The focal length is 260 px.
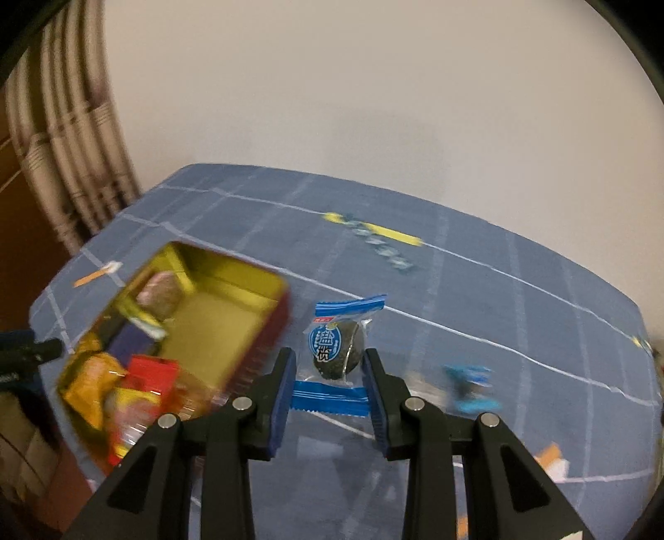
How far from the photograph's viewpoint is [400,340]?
0.759ft

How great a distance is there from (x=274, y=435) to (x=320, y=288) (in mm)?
213

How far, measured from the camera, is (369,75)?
28.9 centimetres

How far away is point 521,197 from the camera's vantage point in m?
0.30

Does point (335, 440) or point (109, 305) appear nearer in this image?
point (335, 440)

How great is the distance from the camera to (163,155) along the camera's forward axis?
24.07 inches

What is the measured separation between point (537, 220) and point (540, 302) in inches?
6.30

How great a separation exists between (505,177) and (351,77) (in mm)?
290

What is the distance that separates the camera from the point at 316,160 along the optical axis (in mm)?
444

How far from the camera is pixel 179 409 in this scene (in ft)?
0.53

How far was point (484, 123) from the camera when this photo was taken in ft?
0.86

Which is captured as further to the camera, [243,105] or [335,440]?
[243,105]

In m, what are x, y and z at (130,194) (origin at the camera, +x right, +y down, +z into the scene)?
(-0.836, -0.392, 0.790)

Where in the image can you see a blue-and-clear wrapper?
(338, 345)

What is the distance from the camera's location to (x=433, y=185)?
37.6cm

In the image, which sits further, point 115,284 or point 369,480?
point 115,284

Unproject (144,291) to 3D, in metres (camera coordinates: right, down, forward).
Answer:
(-0.204, 0.005, 0.232)

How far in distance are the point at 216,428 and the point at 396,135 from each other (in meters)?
0.43
